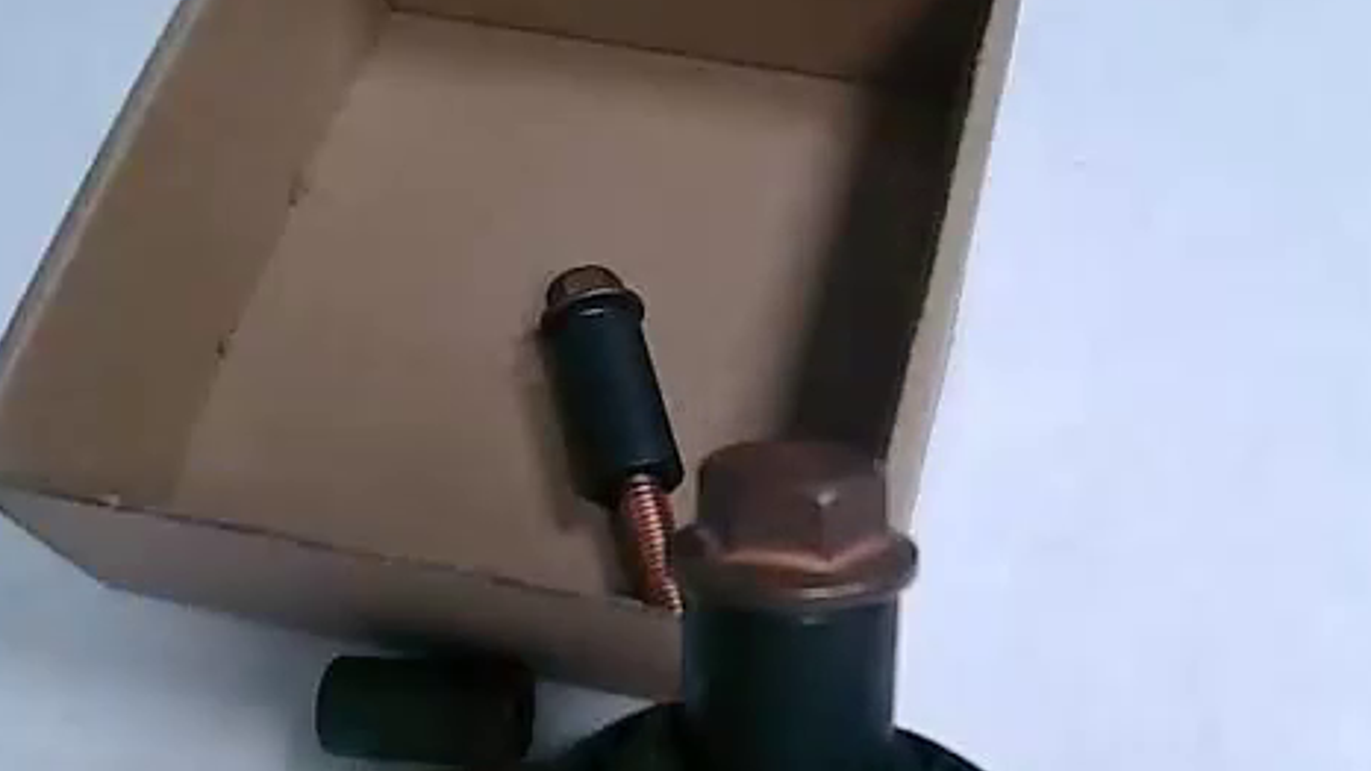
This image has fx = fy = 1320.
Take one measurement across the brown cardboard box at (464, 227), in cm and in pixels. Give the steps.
True size ~ 16.3 cm
Opposite edges: (100, 152), (950, 328)
Apparent size = sqrt((950 - 100)**2 + (328 - 152)**2) = 868 px
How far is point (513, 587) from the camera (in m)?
0.210
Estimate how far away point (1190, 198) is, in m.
0.306
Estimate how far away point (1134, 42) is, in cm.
32.8
